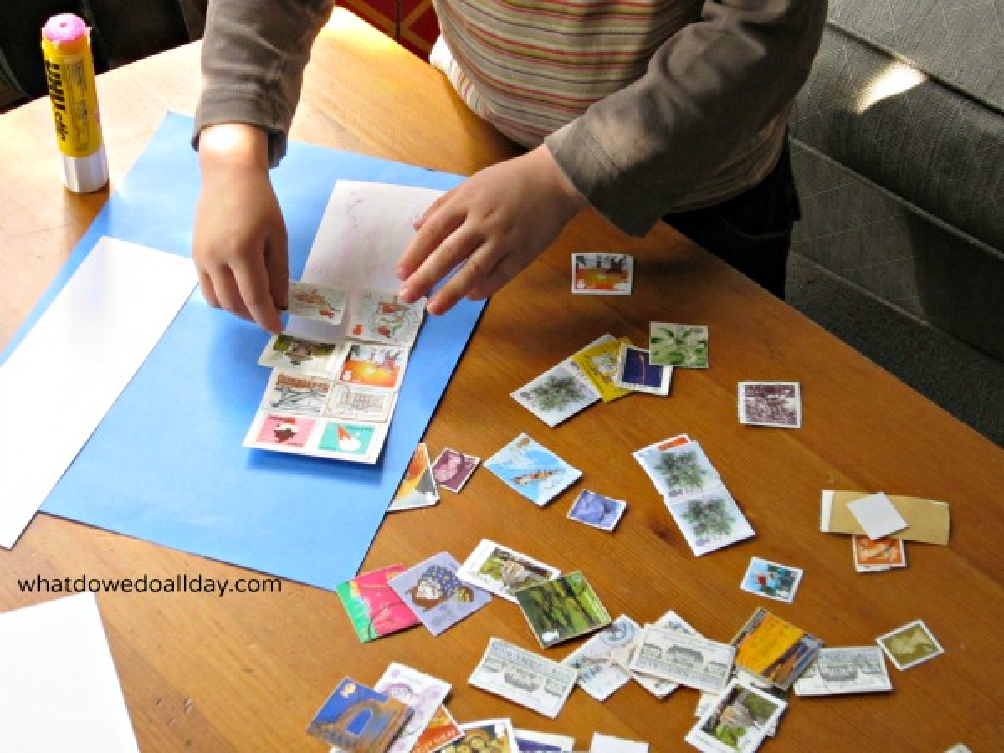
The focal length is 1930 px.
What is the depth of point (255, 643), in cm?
100.7
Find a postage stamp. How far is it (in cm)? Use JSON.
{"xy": [772, 579], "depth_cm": 105.1}
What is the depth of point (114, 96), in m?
1.291
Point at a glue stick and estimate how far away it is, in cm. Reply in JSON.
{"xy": [74, 102], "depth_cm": 119.0}
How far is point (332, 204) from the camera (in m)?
1.239
